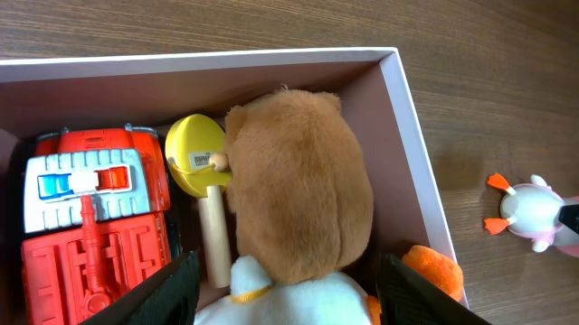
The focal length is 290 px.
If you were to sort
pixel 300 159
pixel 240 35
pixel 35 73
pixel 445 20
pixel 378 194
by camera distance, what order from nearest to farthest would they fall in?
pixel 35 73
pixel 300 159
pixel 378 194
pixel 240 35
pixel 445 20

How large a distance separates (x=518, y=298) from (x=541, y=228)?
0.08 metres

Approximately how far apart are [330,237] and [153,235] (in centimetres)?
7.8

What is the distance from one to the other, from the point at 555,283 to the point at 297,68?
1.297 feet

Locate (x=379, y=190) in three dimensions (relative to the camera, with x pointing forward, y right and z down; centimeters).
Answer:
(18.2, 5.5, 1.7)

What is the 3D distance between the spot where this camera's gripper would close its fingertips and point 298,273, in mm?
52

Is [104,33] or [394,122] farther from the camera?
[104,33]

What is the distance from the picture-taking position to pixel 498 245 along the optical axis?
0.30 metres

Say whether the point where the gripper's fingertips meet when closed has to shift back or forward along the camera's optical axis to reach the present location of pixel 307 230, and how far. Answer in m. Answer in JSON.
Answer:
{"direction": "forward", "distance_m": 0.043}

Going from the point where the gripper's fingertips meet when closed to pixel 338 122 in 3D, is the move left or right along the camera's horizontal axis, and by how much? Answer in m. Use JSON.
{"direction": "right", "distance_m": 0.026}

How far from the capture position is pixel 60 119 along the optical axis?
0.14 metres

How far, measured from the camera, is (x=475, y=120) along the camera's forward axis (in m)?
0.32

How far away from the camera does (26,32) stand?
170 mm

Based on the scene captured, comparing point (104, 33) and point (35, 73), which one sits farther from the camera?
point (104, 33)

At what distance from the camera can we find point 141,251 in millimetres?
117

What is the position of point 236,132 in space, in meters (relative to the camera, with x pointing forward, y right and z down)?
(0.159, -0.029, -0.017)

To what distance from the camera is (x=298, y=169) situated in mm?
138

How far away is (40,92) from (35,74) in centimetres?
1.3

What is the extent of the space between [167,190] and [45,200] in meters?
0.05

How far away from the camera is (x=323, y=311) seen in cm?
14.4

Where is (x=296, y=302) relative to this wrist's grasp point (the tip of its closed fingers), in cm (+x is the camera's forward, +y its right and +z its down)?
(5.0, 0.4, 3.6)

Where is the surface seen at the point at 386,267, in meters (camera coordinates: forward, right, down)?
(0.087, 0.029, 0.031)

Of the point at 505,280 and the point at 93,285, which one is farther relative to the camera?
the point at 505,280

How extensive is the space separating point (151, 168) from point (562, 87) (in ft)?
1.74

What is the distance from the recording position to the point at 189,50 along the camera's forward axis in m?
0.21

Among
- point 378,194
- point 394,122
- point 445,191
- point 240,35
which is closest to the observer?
point 394,122

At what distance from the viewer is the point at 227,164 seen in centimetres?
17.8
